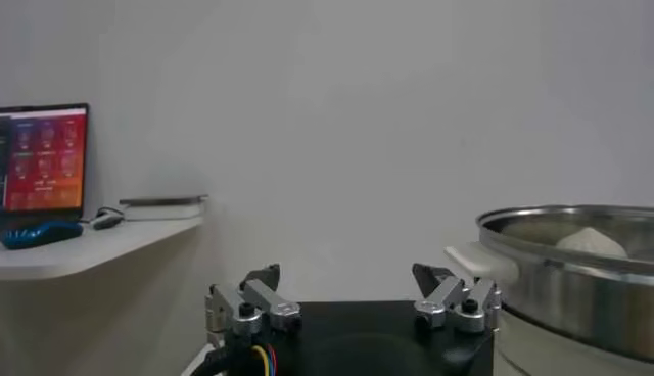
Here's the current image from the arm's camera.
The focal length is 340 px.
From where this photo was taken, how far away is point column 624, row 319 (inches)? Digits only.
9.3

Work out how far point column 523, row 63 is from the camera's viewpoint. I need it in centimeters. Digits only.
61.9

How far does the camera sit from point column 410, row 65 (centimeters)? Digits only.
63.7

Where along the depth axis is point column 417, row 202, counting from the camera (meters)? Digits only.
0.660

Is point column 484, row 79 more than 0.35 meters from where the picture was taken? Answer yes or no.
Yes

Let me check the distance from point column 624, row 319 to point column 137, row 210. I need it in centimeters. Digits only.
69.9

